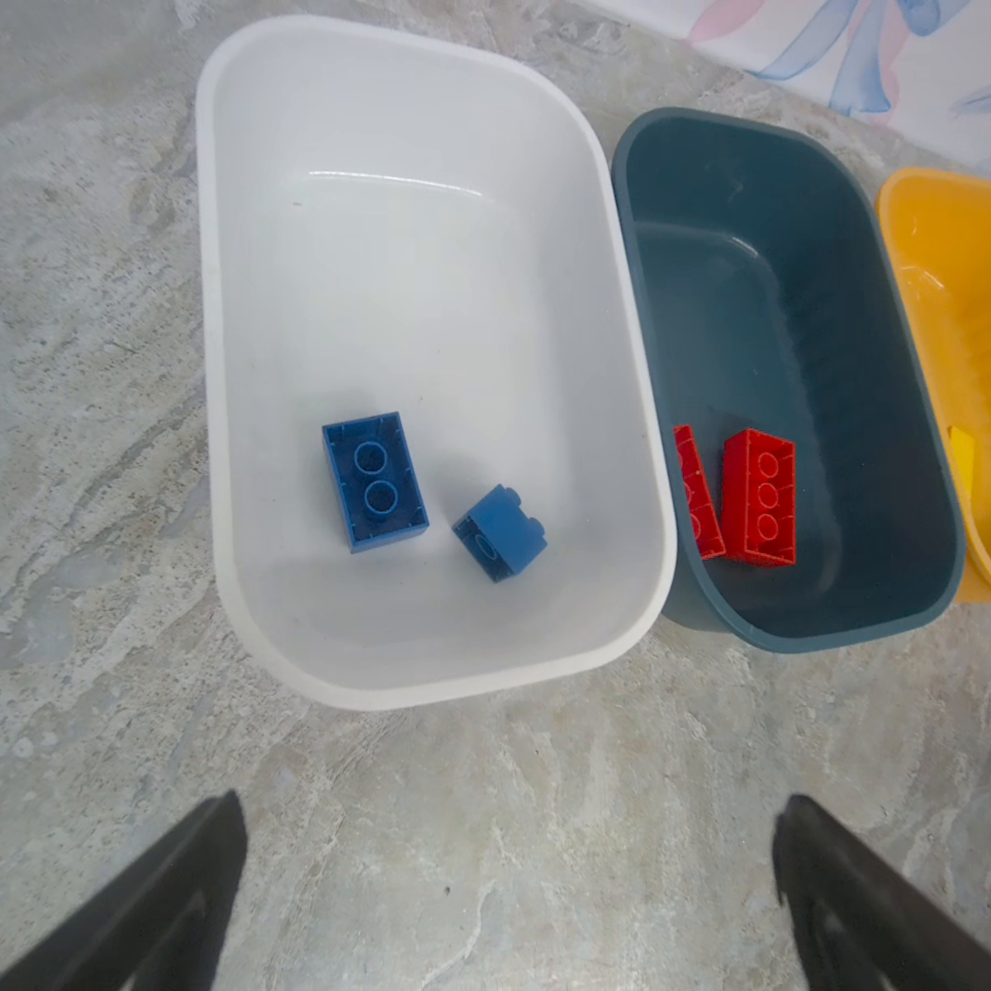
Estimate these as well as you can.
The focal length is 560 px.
- lateral move to align with the dark teal tub at (843, 343): right by 19.5 centimetres
- the dark teal tub at (843, 343) axial distance ahead of gripper: 25.9 centimetres
- vertical aim offset for the dark teal tub at (843, 343), gripper frame: up by 2.3 centimetres
- the white tub at (414, 283) forward distance from tips along the gripper's axis: 23.1 centimetres
- the white tub at (414, 283) up/down offset (gripper frame): up by 5.6 centimetres
